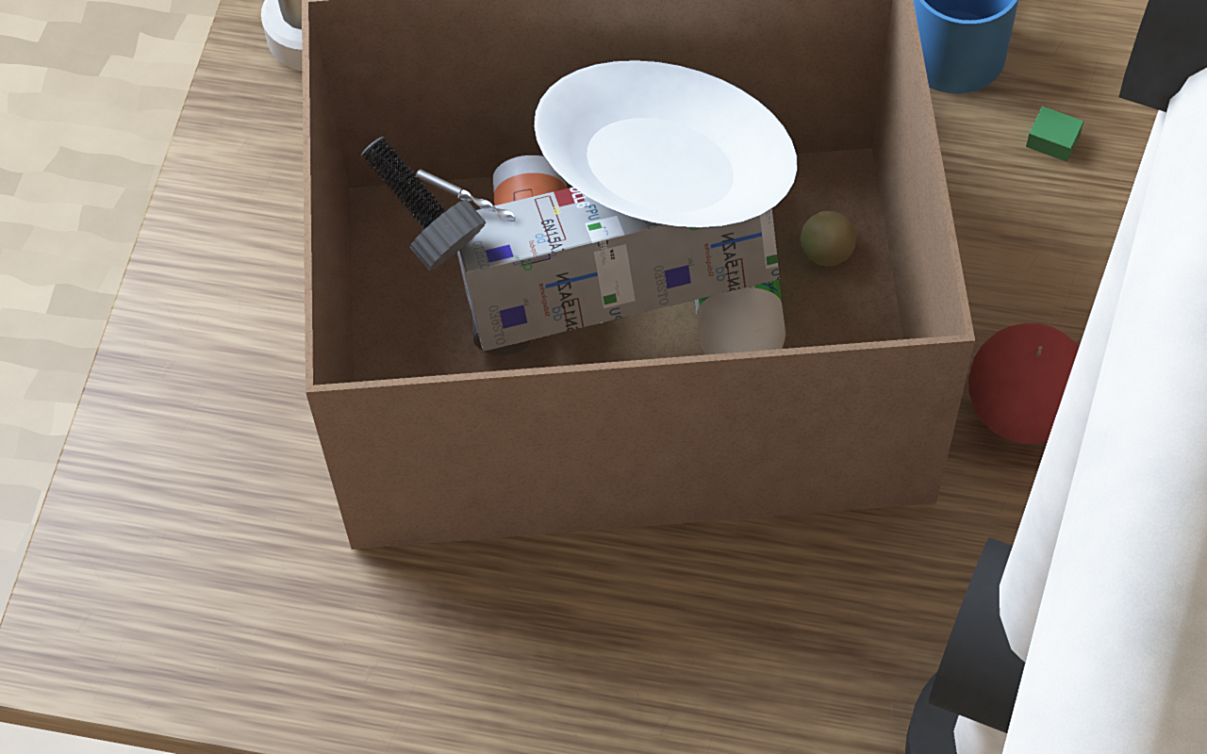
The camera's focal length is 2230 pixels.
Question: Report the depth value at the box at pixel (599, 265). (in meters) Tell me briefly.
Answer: Looks like 1.45 m.

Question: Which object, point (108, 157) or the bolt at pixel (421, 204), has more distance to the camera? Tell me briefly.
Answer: I think point (108, 157).

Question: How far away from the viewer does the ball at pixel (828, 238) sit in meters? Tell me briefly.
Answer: Estimated at 1.58 m.

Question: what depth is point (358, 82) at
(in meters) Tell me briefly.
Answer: Somewhere near 1.55 m.

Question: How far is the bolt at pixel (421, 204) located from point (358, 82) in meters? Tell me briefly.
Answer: Estimated: 0.17 m.

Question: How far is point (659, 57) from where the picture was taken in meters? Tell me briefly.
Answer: The camera is 1.55 m from point (659, 57).

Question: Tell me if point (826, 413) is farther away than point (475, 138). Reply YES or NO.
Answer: NO

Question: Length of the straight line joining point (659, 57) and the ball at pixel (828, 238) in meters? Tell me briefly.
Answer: Roughly 0.18 m.

